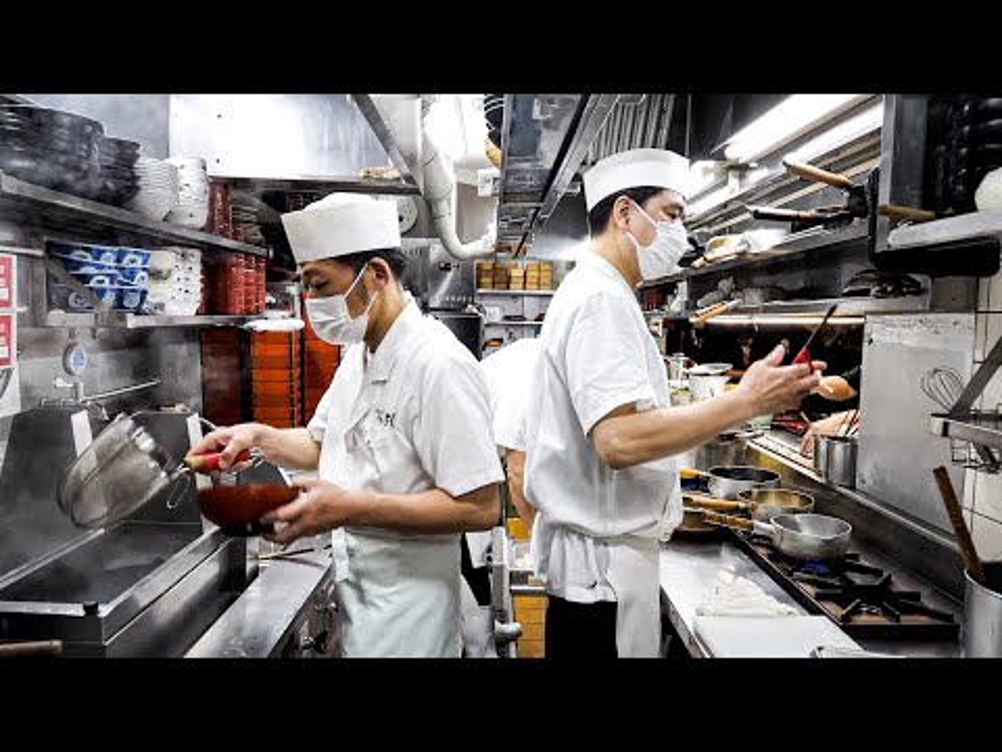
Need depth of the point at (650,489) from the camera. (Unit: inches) About 65.7 in
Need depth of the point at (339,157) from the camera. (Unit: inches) About 105.8 in
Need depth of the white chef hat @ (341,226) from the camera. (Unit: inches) About 64.1 in
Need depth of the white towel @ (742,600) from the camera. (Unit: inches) About 66.6 in
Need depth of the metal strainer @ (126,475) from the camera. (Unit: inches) About 60.2 in
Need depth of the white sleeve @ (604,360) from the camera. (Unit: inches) About 61.4 in
